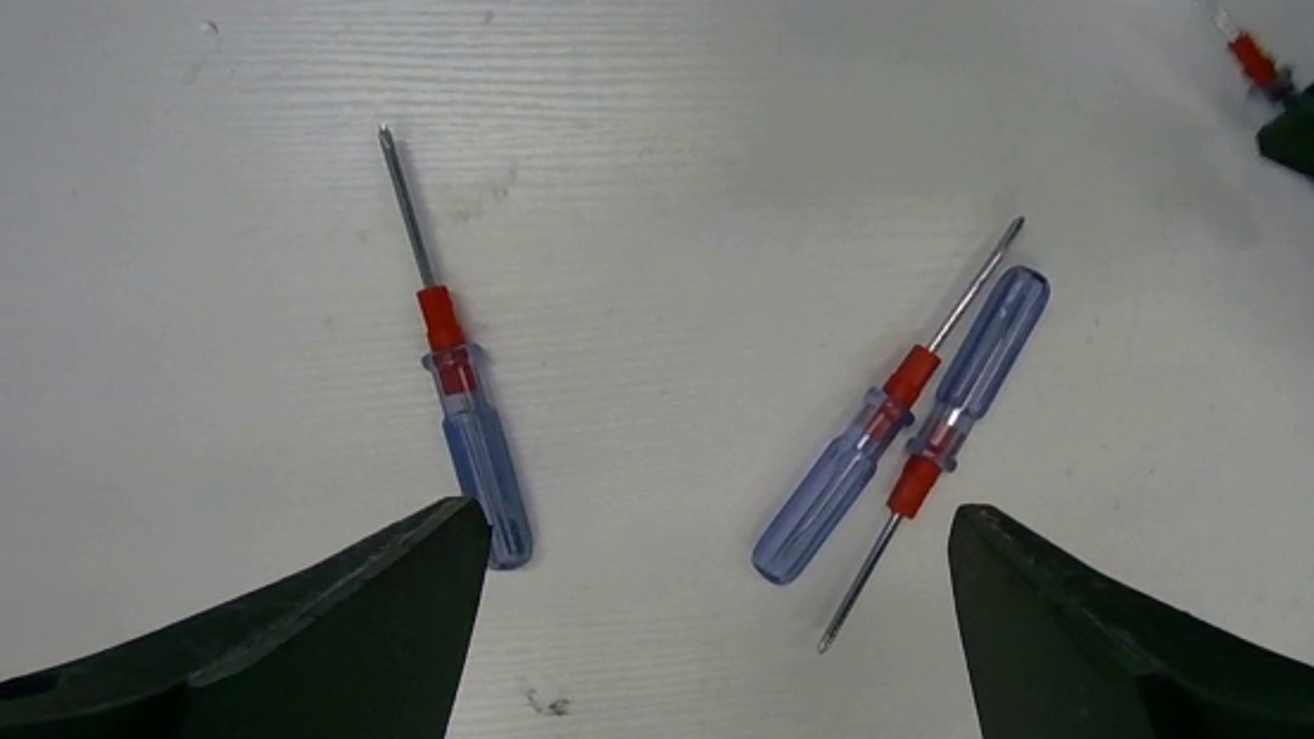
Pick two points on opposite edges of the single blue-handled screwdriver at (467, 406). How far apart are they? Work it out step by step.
True size ≈ 15.7 cm
Opposite edges: (383, 127), (515, 566)
Size in pixels = √((515 − 383)² + (566 − 127)²) = 458 px
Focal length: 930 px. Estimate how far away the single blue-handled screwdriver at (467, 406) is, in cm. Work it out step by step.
Distance = focal length × true size / size in pixels = 930 × 15.7 / 458 = 31.9 cm
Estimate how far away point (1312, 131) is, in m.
0.290
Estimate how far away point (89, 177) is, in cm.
30.7
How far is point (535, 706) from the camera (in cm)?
34.8
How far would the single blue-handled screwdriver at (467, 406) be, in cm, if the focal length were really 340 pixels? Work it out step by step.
Distance = focal length × true size / size in pixels = 340 × 15.7 / 458 = 11.7 cm
